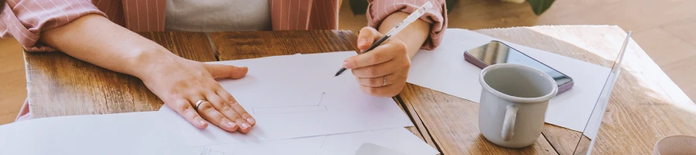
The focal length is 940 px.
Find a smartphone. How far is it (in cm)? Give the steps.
Location: (513, 57)
Endpoints: (464, 51), (572, 80)
Size in pixels = √((572 − 464)² + (80 − 51)²) = 112 px
Real size ≈ 14.4 cm
Distance from the camera = focal length × real size / size in pixels = 940 × 14.4 / 112 = 120.9 cm
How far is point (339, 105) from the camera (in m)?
1.076
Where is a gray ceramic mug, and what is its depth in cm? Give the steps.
Location: (513, 104)
Endpoints: (503, 146), (523, 65)
Size in pixels = √((523 − 503)² + (146 − 65)²) = 83 px
Real size ≈ 8.8 cm
Distance from the camera = focal length × real size / size in pixels = 940 × 8.8 / 83 = 99.7 cm
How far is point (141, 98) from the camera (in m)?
1.047
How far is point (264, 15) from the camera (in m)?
1.371
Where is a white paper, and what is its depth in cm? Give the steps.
Location: (298, 102)
Endpoints: (171, 111), (389, 98)
Size in pixels = √((389 − 171)² + (111 − 98)²) = 218 px
Real size ≈ 25.2 cm
Distance from the camera = focal length × real size / size in pixels = 940 × 25.2 / 218 = 108.7 cm
